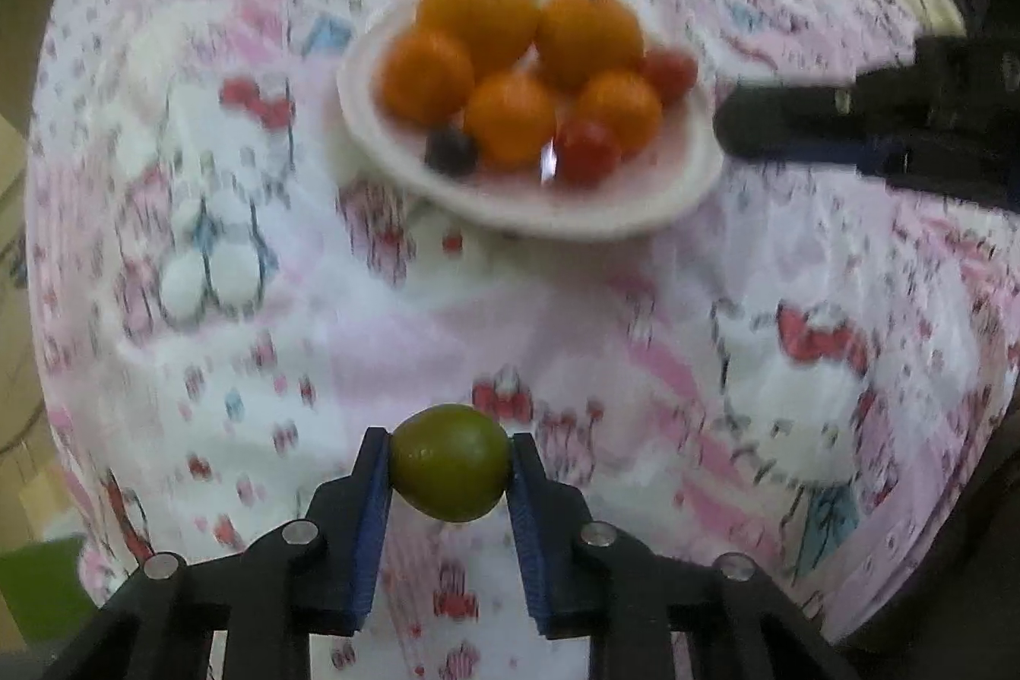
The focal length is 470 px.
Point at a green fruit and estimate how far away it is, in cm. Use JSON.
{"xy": [450, 457], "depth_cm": 10.6}
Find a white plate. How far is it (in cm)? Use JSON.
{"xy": [657, 187], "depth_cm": 19.5}
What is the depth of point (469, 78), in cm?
19.5
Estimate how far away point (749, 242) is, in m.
0.199
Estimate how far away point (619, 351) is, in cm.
18.6
